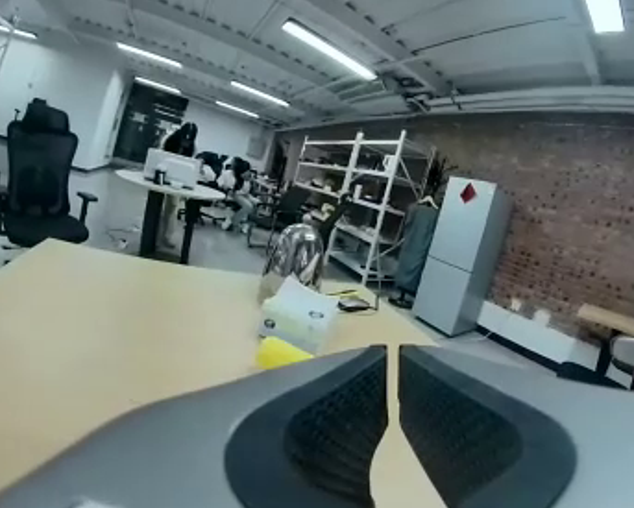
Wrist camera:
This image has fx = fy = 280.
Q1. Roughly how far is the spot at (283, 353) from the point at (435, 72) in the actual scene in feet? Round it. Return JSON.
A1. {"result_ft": 12}

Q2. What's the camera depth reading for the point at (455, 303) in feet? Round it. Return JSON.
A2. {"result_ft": 8}

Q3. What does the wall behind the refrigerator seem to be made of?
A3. It seems to be made of brick.

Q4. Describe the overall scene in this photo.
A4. A gripper is held over a light wooden tabletop with a shiny silver object, a pale boxy item and something yellow on it. Behind the table is an open office with a black office chair, white shelving, a tall refrigerator and a round white table. A few people are in the background under long ceiling lights.

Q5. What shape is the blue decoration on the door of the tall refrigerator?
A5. The decoration is red rather than blue, and it is diamond-shaped.

